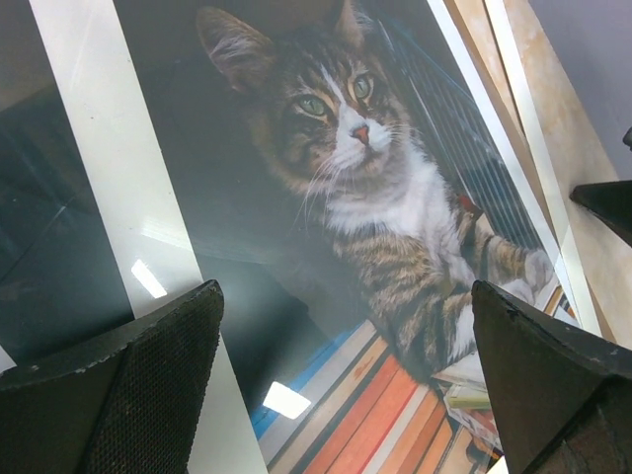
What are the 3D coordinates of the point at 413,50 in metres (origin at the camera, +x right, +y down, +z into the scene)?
(0.056, -0.107, 0.242)

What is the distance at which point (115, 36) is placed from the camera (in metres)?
0.153

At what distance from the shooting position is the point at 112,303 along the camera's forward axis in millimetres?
140

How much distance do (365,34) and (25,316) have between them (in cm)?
19.4

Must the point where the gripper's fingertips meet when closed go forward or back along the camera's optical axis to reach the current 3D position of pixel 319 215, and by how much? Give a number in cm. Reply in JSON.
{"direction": "forward", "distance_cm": 3.9}

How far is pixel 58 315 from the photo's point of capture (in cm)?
13.2

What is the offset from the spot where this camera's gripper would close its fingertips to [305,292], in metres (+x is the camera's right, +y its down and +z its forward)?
(-0.015, 0.004, 0.030)

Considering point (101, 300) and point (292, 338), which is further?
point (292, 338)

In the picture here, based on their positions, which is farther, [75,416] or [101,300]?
[101,300]

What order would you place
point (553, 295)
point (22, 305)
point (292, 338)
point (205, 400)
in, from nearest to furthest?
point (22, 305)
point (205, 400)
point (292, 338)
point (553, 295)

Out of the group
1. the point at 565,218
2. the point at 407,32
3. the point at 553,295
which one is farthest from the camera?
the point at 565,218

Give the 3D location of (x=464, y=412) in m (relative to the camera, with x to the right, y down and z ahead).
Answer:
(0.079, 0.093, 0.220)

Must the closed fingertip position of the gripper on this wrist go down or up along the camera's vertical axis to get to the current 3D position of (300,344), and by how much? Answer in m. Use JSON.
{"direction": "down", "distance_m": 0.024}

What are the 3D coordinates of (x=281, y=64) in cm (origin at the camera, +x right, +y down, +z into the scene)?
(-1.5, -7.6, 19.0)

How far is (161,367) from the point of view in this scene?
104 mm

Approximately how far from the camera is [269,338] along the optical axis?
16.7 centimetres

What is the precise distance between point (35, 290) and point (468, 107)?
9.61 inches

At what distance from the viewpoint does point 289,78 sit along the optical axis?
191 millimetres

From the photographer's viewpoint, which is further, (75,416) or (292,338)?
(292,338)

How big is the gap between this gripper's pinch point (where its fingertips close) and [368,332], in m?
0.052

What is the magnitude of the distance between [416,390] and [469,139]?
15.3cm

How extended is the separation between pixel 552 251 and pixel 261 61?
0.239 meters

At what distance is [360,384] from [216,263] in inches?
3.28

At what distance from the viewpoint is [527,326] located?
0.098 meters

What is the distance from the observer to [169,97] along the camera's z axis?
16.0 centimetres

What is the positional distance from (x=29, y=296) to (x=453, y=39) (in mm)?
262

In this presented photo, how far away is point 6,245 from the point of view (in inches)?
5.02
